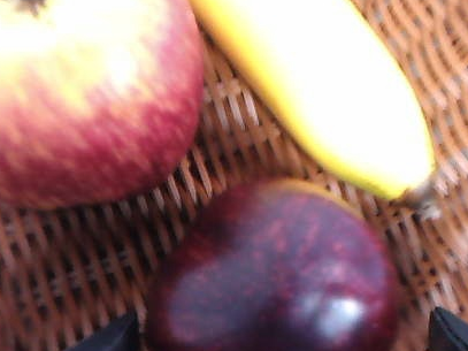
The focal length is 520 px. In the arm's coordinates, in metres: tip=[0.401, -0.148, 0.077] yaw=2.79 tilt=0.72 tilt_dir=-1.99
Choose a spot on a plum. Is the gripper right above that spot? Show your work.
Plum: at (275, 308)
Spot straight below the gripper: (290, 325)
Offset right in the picture ≈ -0.004 m
Offset up in the picture ≈ 0.001 m
Picture right, in the arm's axes = (cos(yaw), sin(yaw)) = (cos(2.79), sin(2.79)) = (-0.939, 0.344)
Picture up, in the arm's axes = (-sin(yaw), cos(yaw)) = (-0.344, -0.939)
Move = offset right · picture right + offset up · picture up = -0.004 · (-0.939, 0.344) + 0.001 · (-0.344, -0.939) = (0.003, -0.002) m
Goal = tip + move = (0.401, -0.148) + (0.003, -0.002) = (0.404, -0.150) m
Length of the move = √(0.003² + (-0.002)²) = 0.004 m
Lined up (within 0.02 m)? 0.004 < 0.02, so yes
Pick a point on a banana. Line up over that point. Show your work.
Banana: at (300, 51)
Spot straight below the gripper: (290, 325)
Offset right in the picture ≈ 0.003 m
Offset up in the picture ≈ 0.073 m
Picture right, in the arm's axes = (cos(yaw), sin(yaw)) = (cos(2.79), sin(2.79)) = (-0.939, 0.344)
Picture up, in the arm's axes = (-sin(yaw), cos(yaw)) = (-0.344, -0.939)
Move = offset right · picture right + offset up · picture up = 0.003 · (-0.939, 0.344) + 0.073 · (-0.344, -0.939) = (-0.028, -0.068) m
Goal = tip + move = (0.401, -0.148) + (-0.028, -0.068) = (0.373, -0.216) m
Length of the move = √((-0.028)² + (-0.068)²) = 0.074 m
Already lined up (within 0.02 m)? 0.074 ≥ 0.02, so no
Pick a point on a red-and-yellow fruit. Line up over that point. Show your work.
Red-and-yellow fruit: at (48, 51)
Spot straight below the gripper: (290, 325)
Offset right in the picture ≈ -0.051 m
Offset up in the picture ≈ 0.050 m
Picture right, in the arm's axes = (cos(yaw), sin(yaw)) = (cos(2.79), sin(2.79)) = (-0.939, 0.344)
Picture up, in the arm's axes = (-sin(yaw), cos(yaw)) = (-0.344, -0.939)
Move = offset right · picture right + offset up · picture up = -0.051 · (-0.939, 0.344) + 0.050 · (-0.344, -0.939) = (0.031, -0.064) m
Goal = tip + move = (0.401, -0.148) + (0.031, -0.064) = (0.432, -0.212) m
Length of the move = √(0.031² + (-0.064)²) = 0.071 m
Already lined up (within 0.02 m)? 0.071 ≥ 0.02, so no
